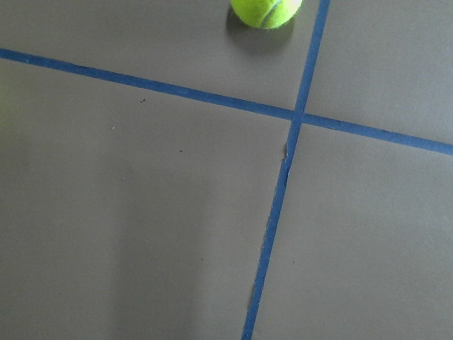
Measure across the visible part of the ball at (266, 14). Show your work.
Physical span ≈ 5.2 cm
Opposite edges: (236, 14), (294, 14)
Span in the image = 294 − 236 = 58 px
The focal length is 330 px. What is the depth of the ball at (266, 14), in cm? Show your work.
Depth = focal length × physical span / span in the image = 330 × 5.2 / 58 = 29.6 cm
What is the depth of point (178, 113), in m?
0.339
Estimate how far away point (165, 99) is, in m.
0.339
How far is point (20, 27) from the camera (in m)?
0.342
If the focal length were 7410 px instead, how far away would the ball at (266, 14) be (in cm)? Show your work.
Depth = focal length × physical span / span in the image = 7410 × 5.2 / 58 = 664.3 cm
